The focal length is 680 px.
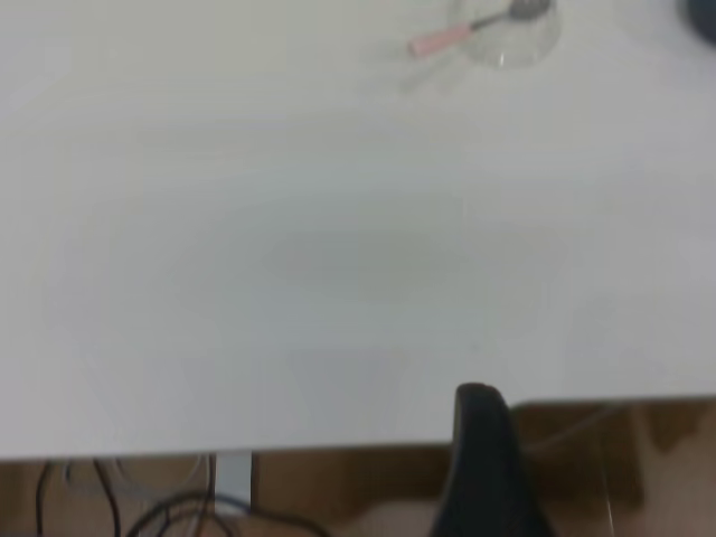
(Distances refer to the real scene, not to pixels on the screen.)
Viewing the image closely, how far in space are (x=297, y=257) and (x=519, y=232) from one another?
0.161m

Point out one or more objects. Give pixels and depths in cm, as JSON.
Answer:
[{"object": "spoon", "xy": [442, 39], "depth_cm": 55.0}]

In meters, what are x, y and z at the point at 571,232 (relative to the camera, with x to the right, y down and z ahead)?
(0.148, -0.032, 0.495)

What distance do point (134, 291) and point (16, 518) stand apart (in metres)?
0.726

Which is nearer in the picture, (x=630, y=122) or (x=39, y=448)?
(x=39, y=448)

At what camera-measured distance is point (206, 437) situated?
1.453ft

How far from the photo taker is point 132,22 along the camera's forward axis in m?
0.550

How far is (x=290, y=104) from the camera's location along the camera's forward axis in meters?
0.528

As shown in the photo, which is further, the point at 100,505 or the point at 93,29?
the point at 100,505

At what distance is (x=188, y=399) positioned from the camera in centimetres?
45.1

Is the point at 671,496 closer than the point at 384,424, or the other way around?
the point at 384,424

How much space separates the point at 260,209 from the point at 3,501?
790mm

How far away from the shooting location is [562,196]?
0.504 m

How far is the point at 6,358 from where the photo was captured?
1.504ft

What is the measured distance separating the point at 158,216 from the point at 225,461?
2.015ft

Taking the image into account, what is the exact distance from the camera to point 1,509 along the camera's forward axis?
1014 millimetres

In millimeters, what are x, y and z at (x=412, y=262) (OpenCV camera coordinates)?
(33, -10, 485)

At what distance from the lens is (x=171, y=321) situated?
468 mm
